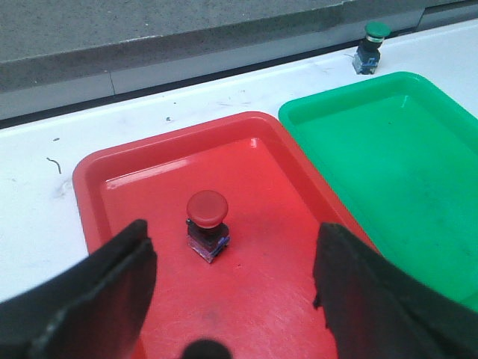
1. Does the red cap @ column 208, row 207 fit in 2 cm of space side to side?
no
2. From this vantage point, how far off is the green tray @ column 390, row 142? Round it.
51 cm
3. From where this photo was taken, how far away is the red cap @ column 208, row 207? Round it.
33 cm
